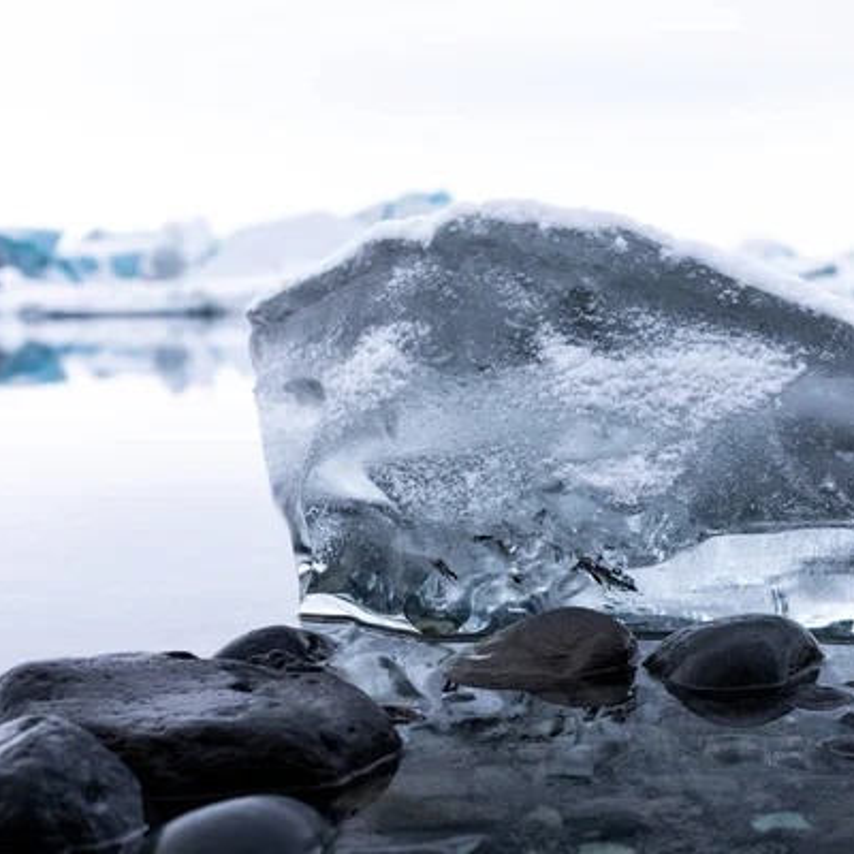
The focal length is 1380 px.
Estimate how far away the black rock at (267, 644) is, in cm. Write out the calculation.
Edges: (225, 644), (329, 659)
Real span ≈ 26.4 cm
Span in the image = √((329 - 225)² + (659 - 644)²) = 105 px
Depth = focal length × real span / span in the image = 1380 × 26.4 / 105 = 347.0 cm
